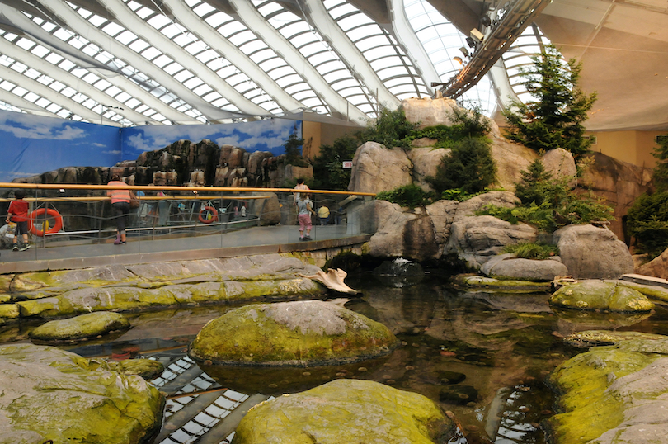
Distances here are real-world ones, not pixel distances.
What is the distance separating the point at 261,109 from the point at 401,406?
33415 millimetres

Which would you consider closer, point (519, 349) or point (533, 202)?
point (519, 349)

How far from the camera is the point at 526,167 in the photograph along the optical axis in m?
17.2

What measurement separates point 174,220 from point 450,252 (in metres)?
8.19

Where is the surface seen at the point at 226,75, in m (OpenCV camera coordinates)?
(-7.28, -9.90, 32.25)

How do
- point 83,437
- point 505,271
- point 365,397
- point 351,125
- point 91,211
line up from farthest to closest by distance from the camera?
point 351,125, point 505,271, point 91,211, point 365,397, point 83,437

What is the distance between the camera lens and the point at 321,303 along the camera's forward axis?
6254mm

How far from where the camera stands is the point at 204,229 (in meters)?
10.1

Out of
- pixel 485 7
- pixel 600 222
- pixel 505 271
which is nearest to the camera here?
pixel 505 271

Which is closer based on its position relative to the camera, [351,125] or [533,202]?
[533,202]

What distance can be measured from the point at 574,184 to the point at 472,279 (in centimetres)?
713

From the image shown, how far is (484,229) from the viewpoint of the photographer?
1318 cm

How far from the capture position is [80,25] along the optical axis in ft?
87.5

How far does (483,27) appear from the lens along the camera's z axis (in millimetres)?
18406

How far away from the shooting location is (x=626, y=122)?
23.0 meters

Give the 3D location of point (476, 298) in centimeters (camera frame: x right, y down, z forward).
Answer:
(298, 160, 1000)

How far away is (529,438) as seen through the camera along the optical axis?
3766 millimetres

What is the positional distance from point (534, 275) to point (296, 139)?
52.1 ft

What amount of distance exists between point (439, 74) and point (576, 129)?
1159cm

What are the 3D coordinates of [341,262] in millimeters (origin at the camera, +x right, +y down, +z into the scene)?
(197, 1125, 13422)

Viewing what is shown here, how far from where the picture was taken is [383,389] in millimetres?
4066

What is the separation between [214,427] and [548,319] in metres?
6.03

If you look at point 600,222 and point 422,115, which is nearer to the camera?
point 600,222
